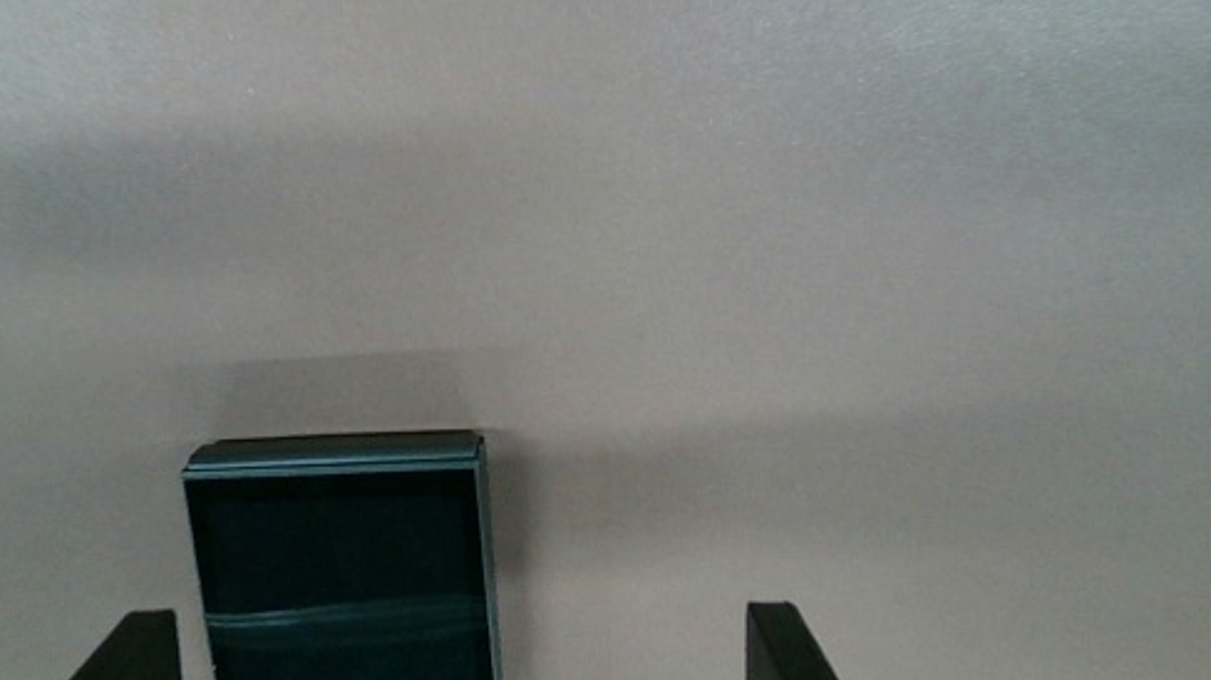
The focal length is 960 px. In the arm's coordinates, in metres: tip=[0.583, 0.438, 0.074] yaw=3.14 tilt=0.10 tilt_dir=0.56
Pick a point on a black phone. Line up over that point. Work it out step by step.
Black phone: at (341, 544)
Going straight down, the gripper lands at: (507, 464)
Offset right in the picture ≈ -0.038 m
Offset up in the picture ≈ -0.015 m
Picture right, in the arm's axes = (cos(yaw), sin(yaw)) = (cos(3.14), sin(3.14)) = (-1.000, 0.002)
Picture up, in the arm's axes = (-sin(yaw), cos(yaw)) = (-0.002, -1.000)
Move = offset right × picture right + offset up × picture up = -0.038 × (-1.000, 0.002) + (-0.015) × (-0.002, -1.000) = (0.038, 0.015) m
Goal = tip + move = (0.583, 0.438) + (0.038, 0.015) = (0.621, 0.453) m
Length of the move = √(0.038² + 0.015²) = 0.041 m
Lined up before the move (within 0.02 m)? 0.041 ≥ 0.02, so no
